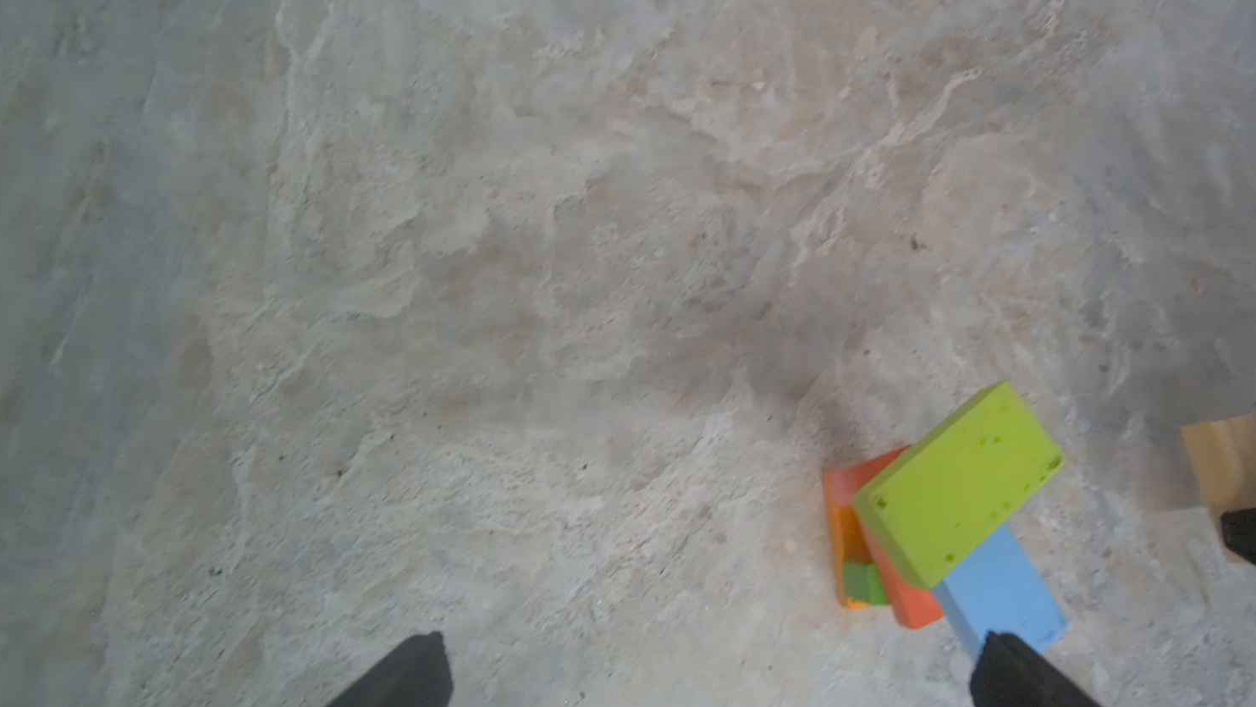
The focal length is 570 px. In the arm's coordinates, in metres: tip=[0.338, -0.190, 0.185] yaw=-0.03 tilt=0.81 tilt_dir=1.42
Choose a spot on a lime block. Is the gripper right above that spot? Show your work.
Lime block: pixel (959, 488)
Where the gripper would land: (659, 592)
Error right in the image: about 0.084 m
Error up in the image: about 0.033 m
Image right, in the arm's axes = (cos(yaw), sin(yaw)) = (cos(-0.03), sin(-0.03)) = (1.000, -0.030)
Image up, in the arm's axes = (-sin(yaw), cos(yaw)) = (0.030, 1.000)
Move = error right * image right + error up * image up = 0.084 * (1.000, -0.030) + 0.033 * (0.030, 1.000) = (0.085, 0.030) m
Target = tip + move = (0.338, -0.190) + (0.085, 0.030) = (0.423, -0.160) m
Length of the move = sqrt(0.085^2 + 0.030^2) = 0.090 m
Lined up (within 0.02 m)? 0.090 >= 0.02, so no
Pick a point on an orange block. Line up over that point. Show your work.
Orange block: pixel (840, 528)
Where the gripper would land: (659, 592)
Error right in the image: about 0.083 m
Error up in the image: about 0.025 m
Image right, in the arm's axes = (cos(yaw), sin(yaw)) = (cos(-0.03), sin(-0.03)) = (1.000, -0.030)
Image up, in the arm's axes = (-sin(yaw), cos(yaw)) = (0.030, 1.000)
Move = error right * image right + error up * image up = 0.083 * (1.000, -0.030) + 0.025 * (0.030, 1.000) = (0.084, 0.023) m
Target = tip + move = (0.338, -0.190) + (0.084, 0.023) = (0.422, -0.167) m
Length of the move = sqrt(0.084^2 + 0.023^2) = 0.087 m
Lined up before moving (within 0.02 m)? 0.087 >= 0.02, so no
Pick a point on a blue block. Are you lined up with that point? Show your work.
Blue block: pixel (1005, 592)
Where the gripper would land: (659, 592)
Error right in the image: about 0.104 m
Error up in the image: about 0.004 m
Image right, in the arm's axes = (cos(yaw), sin(yaw)) = (cos(-0.03), sin(-0.03)) = (1.000, -0.030)
Image up, in the arm's axes = (-sin(yaw), cos(yaw)) = (0.030, 1.000)
Move = error right * image right + error up * image up = 0.104 * (1.000, -0.030) + 0.004 * (0.030, 1.000) = (0.104, 0.001) m
Target = tip + move = (0.338, -0.190) + (0.104, 0.001) = (0.442, -0.189) m
Length of the move = sqrt(0.104^2 + 0.001^2) = 0.104 m
Lined up (within 0.02 m)? 0.104 >= 0.02, so no
